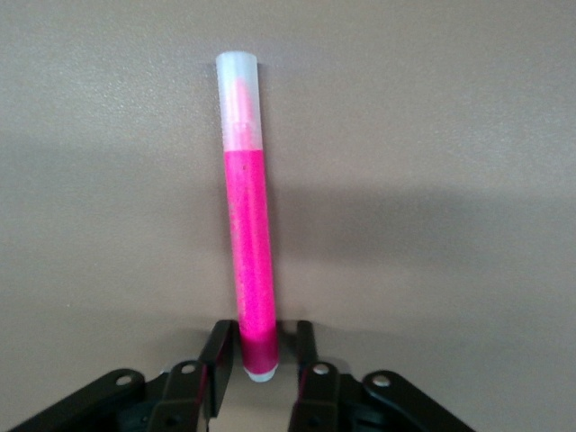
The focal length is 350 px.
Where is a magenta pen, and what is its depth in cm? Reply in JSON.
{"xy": [237, 67], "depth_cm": 12.8}
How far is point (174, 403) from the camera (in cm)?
9.6
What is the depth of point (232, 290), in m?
0.153
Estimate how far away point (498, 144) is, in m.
0.145
